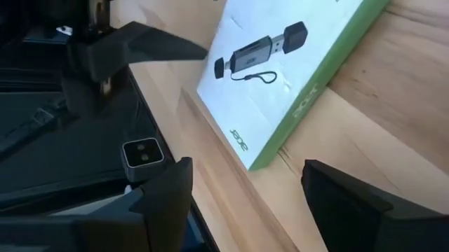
Query: How much does the wrist need to advance for the fingertips to be even with the box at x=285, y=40?
1: 2.3 centimetres 2: 4.9 centimetres
Result: 1: 2.3 centimetres
Query: From the camera's perspective on the wrist, up or down to point at the box?
1: down 2: up
Result: 2: up
Query: what sideways move puts the gripper in line with the box?
Result: Right by 1.7 centimetres.
